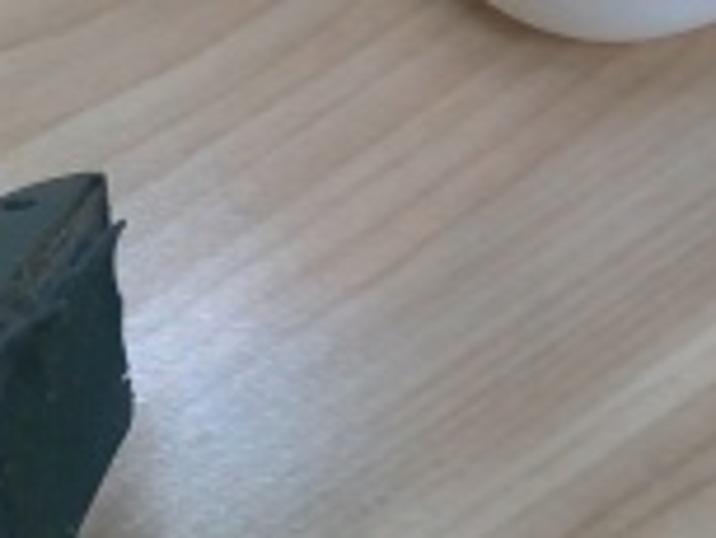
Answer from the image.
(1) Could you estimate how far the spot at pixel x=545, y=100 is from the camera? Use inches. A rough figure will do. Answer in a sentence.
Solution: From where the picture was taken, the spot at pixel x=545, y=100 is about 6in away.
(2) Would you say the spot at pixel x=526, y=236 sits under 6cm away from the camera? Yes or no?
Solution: no
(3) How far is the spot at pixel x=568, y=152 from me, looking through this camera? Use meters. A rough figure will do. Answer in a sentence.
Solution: The range from the camera to the spot at pixel x=568, y=152 is 0.16m.
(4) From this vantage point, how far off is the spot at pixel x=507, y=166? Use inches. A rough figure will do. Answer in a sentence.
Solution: Along the camera's viewing axis, the spot at pixel x=507, y=166 is 6in out.
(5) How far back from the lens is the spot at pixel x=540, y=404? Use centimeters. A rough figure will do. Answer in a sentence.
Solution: The spot at pixel x=540, y=404 is at a depth of 14cm.
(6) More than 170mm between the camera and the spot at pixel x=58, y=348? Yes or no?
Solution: no
